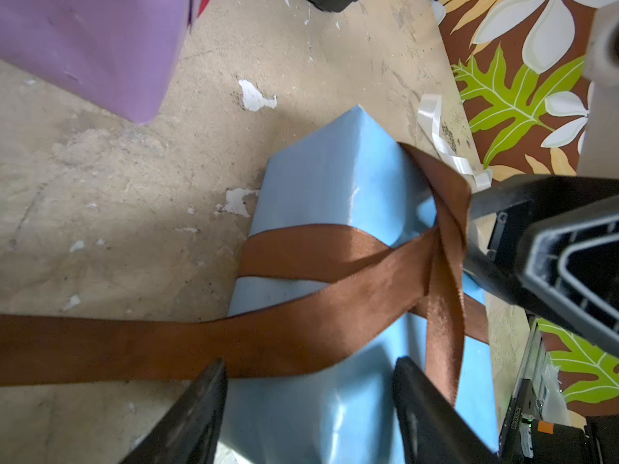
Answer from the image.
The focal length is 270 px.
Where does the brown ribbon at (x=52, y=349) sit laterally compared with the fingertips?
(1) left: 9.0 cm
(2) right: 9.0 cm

(1) left: 9.0 cm

